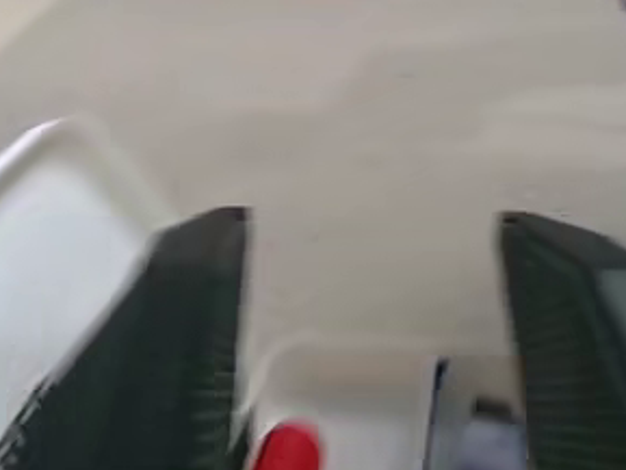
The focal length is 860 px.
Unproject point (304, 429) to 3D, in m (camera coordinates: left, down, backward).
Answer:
(0.003, 0.050, -0.224)

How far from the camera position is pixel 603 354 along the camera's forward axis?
72mm

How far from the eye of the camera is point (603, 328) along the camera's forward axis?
0.241 feet

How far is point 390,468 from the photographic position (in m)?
0.218

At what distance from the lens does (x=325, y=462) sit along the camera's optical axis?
0.731 feet

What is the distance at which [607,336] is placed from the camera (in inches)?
2.85

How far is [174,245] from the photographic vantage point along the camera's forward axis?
3.47 inches

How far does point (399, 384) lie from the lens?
0.803 feet

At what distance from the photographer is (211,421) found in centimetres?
7.4

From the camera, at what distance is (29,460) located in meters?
0.069
